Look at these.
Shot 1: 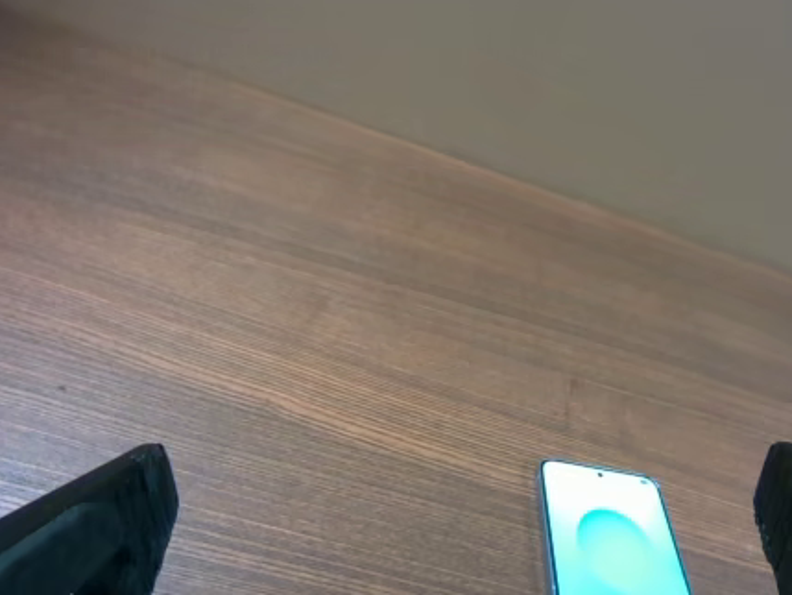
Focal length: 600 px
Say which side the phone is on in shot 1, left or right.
right

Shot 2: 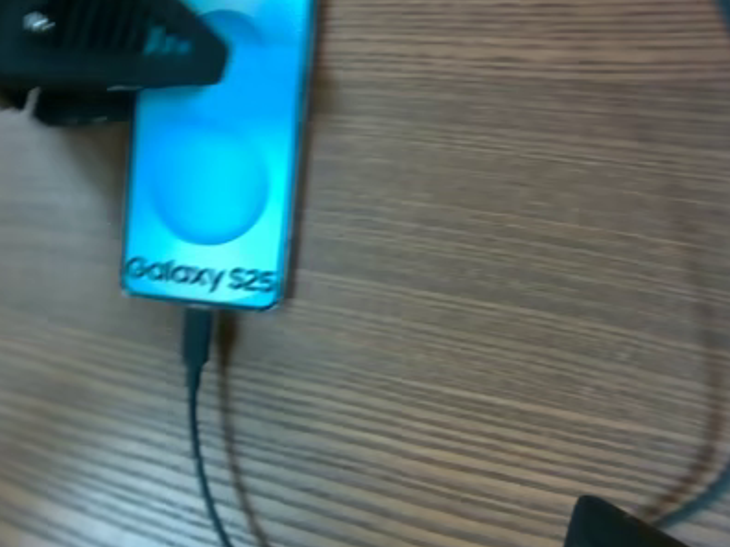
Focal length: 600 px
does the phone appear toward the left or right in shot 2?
left

